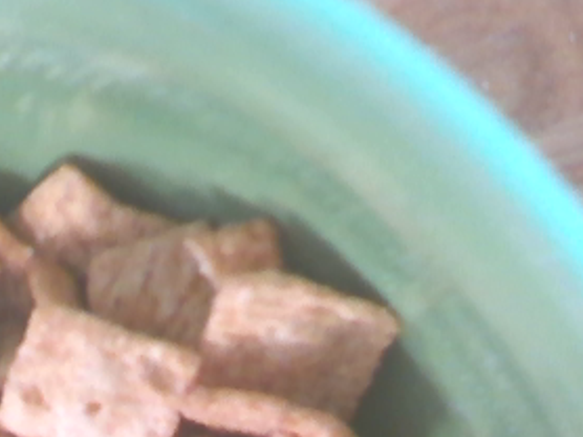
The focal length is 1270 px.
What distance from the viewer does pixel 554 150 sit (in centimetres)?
16.9

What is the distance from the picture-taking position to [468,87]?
0.170m

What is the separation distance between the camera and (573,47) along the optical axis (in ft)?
0.548

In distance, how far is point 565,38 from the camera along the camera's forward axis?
167 mm
